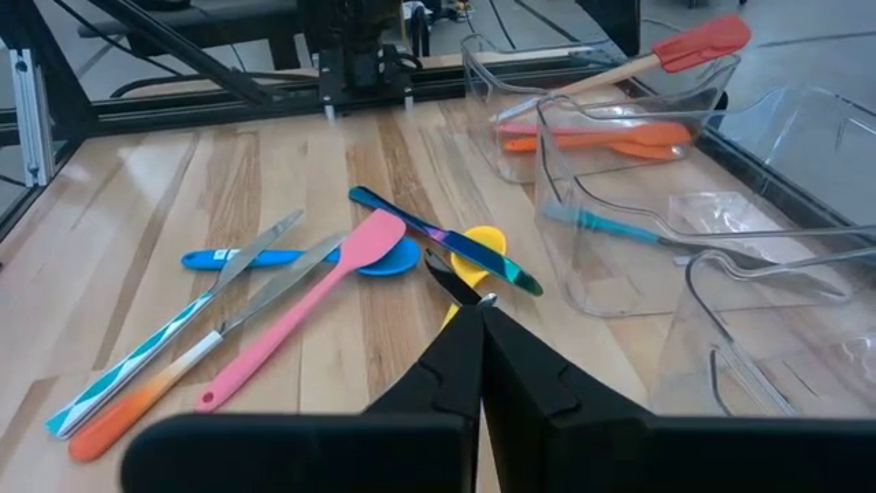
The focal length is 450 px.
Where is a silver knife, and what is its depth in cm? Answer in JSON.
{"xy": [77, 411], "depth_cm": 27.3}
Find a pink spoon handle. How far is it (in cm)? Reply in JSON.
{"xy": [241, 369], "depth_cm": 29.6}
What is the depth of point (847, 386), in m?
0.29
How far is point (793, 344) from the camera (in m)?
0.31
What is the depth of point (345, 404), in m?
0.28
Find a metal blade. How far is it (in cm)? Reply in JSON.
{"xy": [238, 262], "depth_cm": 36.3}
